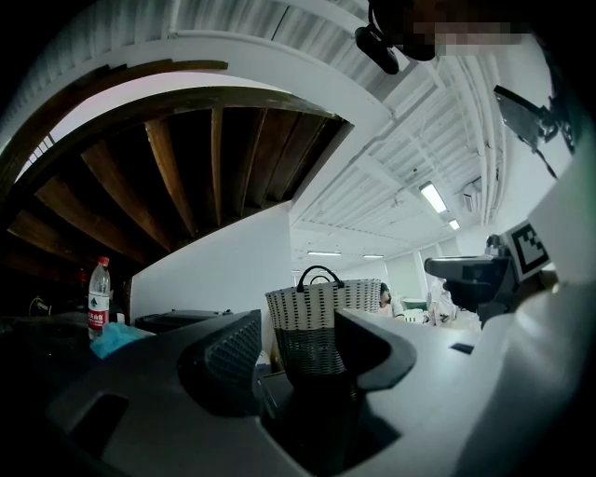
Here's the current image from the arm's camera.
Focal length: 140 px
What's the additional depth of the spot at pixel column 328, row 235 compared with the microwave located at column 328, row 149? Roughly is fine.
I can't answer that: there isn't a microwave in the photo.
Locate the wicker basket with one point.
column 317, row 317
